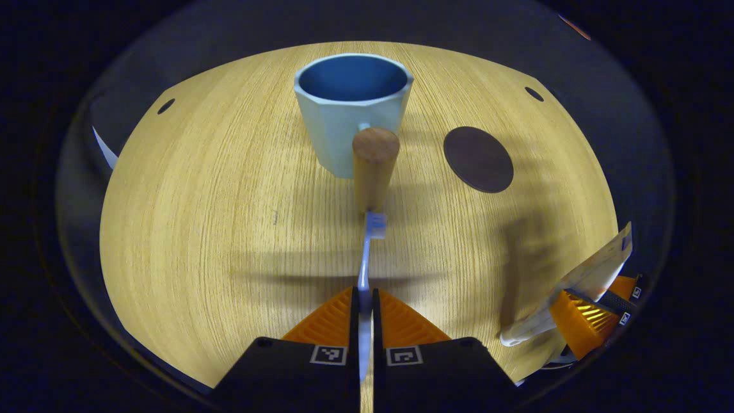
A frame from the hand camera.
Tell me the distance between the camera and the table at (211,225). I need it in mm. ~170 mm
Give me the depth of point (354,257). I need it in mm. ~168 mm
am i right that point (364,283) is further from camera than point (237,129)
Answer yes or no. no
Taking depth into account, what's the distance between point (354,257) and the table at (211,225)? I need it in mm. ~156 mm
what depth is point (466,283) at
I need it in mm. ~161 mm
Estimate depth: point (232,175). I need it in mm. ~190 mm
